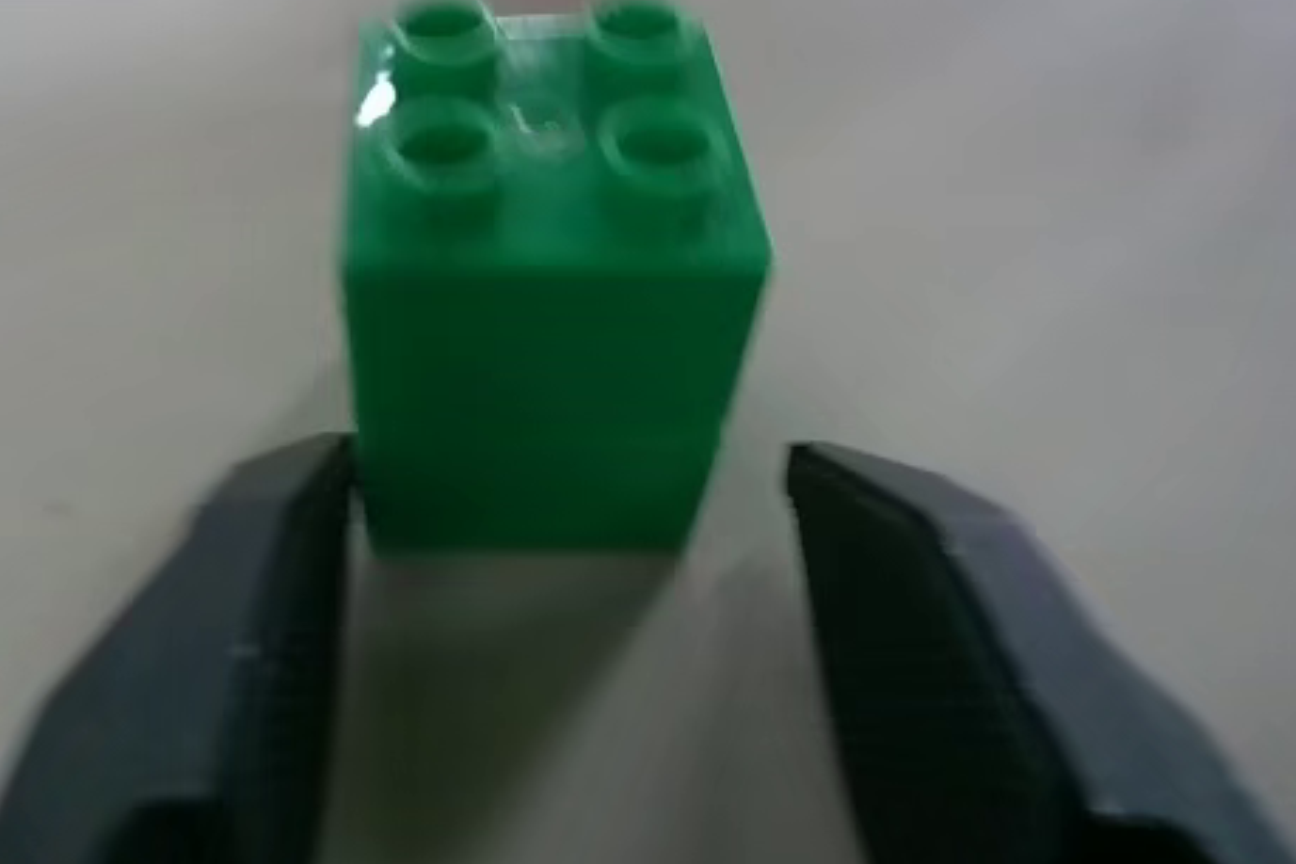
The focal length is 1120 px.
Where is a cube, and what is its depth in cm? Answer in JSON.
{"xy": [552, 292], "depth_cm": 8.2}
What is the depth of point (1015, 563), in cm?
7.4
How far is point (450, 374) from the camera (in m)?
0.09
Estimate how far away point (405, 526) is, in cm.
10.4
